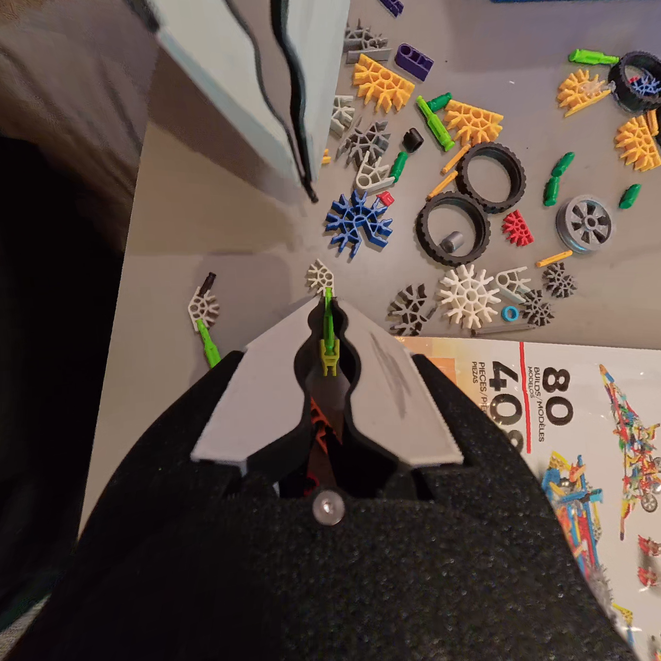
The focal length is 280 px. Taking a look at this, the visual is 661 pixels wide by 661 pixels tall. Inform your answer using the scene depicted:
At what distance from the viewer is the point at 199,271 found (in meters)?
0.146

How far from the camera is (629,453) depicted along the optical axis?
16.4 centimetres

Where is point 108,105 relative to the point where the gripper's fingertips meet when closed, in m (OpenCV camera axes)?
(-0.186, -0.173, 0.080)

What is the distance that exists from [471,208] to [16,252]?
0.247 meters

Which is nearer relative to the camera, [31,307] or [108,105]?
[31,307]

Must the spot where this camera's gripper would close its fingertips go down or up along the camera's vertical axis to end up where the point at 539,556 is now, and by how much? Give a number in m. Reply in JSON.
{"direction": "down", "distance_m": 0.054}

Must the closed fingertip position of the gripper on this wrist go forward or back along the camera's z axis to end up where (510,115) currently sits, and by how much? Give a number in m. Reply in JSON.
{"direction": "forward", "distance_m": 0.033}

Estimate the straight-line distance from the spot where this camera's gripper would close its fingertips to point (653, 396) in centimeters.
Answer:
20.5

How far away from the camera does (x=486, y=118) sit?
0.587ft

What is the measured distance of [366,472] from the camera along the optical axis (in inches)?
2.96

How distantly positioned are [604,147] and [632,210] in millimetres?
48

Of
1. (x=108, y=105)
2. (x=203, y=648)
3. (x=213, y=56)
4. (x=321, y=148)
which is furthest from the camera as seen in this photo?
(x=108, y=105)

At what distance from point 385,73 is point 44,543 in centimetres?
32.6

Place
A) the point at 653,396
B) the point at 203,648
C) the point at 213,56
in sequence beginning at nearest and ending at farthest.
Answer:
the point at 203,648
the point at 213,56
the point at 653,396

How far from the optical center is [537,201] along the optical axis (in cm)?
18.2

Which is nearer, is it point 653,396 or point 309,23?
point 309,23

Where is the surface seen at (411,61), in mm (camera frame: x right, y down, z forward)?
(50, -166, 171)

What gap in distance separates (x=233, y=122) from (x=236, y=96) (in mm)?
10

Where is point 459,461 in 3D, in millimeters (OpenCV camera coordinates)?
(30, 30, 64)

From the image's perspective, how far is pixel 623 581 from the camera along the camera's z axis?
155 millimetres

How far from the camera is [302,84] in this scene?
0.317 feet

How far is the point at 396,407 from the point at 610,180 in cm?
24.6

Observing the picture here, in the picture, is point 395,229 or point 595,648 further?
point 395,229

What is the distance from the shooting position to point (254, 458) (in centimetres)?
6.4

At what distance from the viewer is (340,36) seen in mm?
92

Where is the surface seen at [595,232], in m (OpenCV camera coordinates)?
(0.175, -0.065, 0.183)

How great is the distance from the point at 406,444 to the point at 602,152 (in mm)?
263
